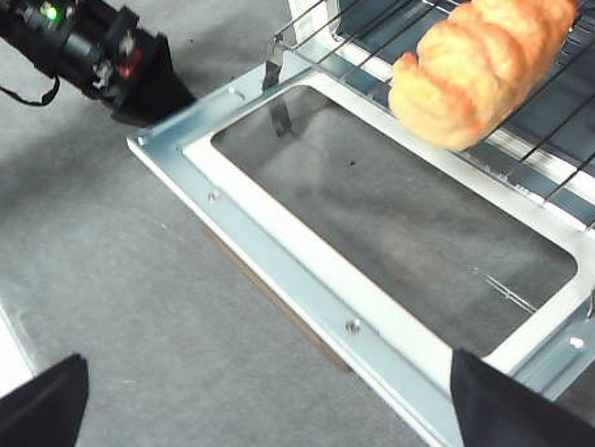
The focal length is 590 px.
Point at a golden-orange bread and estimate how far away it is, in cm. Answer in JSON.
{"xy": [483, 58], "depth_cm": 29.0}
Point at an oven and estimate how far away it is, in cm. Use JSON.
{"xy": [517, 250], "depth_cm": 36.0}
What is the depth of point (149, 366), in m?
0.37
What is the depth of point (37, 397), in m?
0.10
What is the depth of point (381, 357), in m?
0.28
